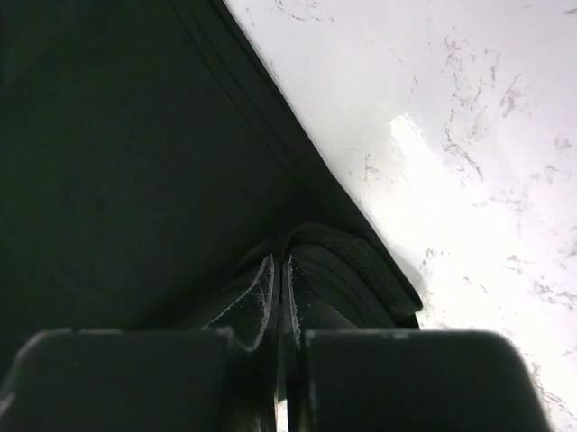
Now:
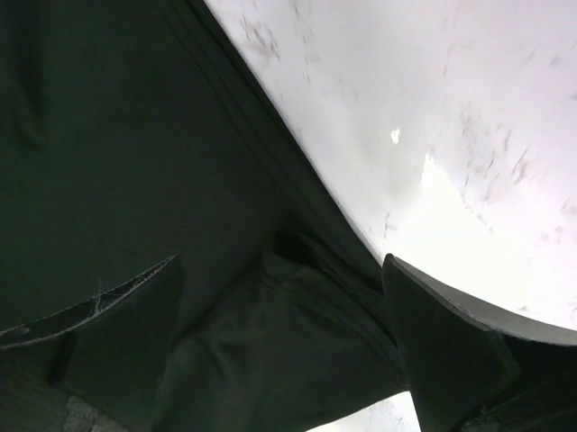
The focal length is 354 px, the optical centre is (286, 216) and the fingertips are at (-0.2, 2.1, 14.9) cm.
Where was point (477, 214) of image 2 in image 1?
[463, 152]
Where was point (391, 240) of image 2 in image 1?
[372, 185]
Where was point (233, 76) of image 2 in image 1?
out of view
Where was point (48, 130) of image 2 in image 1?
out of view
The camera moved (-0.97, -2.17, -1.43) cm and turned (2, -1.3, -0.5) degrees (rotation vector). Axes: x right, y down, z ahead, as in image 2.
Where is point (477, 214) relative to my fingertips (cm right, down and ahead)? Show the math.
In image 1: (463, 152)
Lens distortion: small
With the camera's turn undone = (463, 152) rotated by (-2, 1.3, 0.5) degrees = (473, 166)
Shift in y = 166 - 214 = -48 px
Pixels from centre = 166 - 216 = -50 px
Depth = (focal length × move down - pixels from centre × move ahead) / shift = (354 × (-2.17) - (-50) × (-1.43)) / (-48) = (-768.18 - 71.5) / (-48) = -839.68 / (-48) = 17.5 cm
Right of the camera = (x - centre x) × depth / focal length = (477 - 286) × 17.5 / 354 = 9.4 cm
Down from the camera = (y - centre y) × depth / focal length = (214 - 216) × 17.5 / 354 = -0.1 cm
From the fingertips = (right, down, depth) - fingertips = (9.4, -0.1, 17.5) - (-0.2, 2.1, 14.9) = (9.6, -2.2, 2.6) cm
Between the fingers? no
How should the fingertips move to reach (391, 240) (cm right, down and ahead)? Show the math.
In image 1: (372, 185)
Lens distortion: small
With the camera's turn undone = (372, 185) rotated by (-2, 1.3, 0.5) degrees = (381, 198)
Shift in y = 198 - 240 = -42 px
Pixels from centre = 198 - 216 = -18 px
Depth = (focal length × move down - pixels from centre × move ahead) / shift = (354 × (-2.17) - (-18) × (-1.43)) / (-42) = (-768.18 - 25.74) / (-42) = -793.92 / (-42) = 18.9 cm
Right of the camera = (x - centre x) × depth / focal length = (391 - 286) × 18.9 / 354 = 5.6 cm
Down from the camera = (y - centre y) × depth / focal length = (240 - 216) × 18.9 / 354 = 1.3 cm
From the fingertips = (right, down, depth) - fingertips = (5.6, 1.3, 18.9) - (-0.2, 2.1, 14.9) = (5.8, -0.8, 4.0) cm
Between the fingers? no
